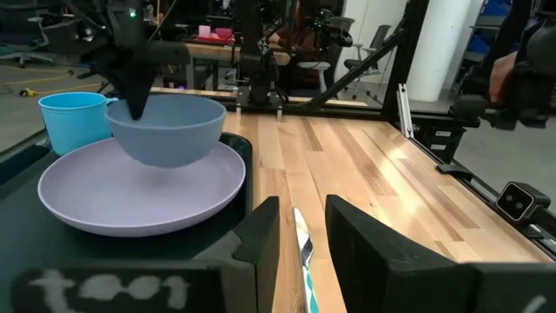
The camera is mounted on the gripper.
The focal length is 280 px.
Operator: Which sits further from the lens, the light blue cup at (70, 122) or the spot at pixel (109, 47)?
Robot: the light blue cup at (70, 122)
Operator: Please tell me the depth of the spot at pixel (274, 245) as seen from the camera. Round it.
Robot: 8 cm
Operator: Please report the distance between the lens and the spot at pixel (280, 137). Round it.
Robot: 62 cm
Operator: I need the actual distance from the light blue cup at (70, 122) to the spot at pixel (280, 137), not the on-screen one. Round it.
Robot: 38 cm
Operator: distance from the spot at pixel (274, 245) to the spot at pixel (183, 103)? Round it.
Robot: 39 cm
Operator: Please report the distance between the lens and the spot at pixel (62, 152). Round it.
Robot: 43 cm
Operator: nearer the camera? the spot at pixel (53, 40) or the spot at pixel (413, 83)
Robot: the spot at pixel (53, 40)
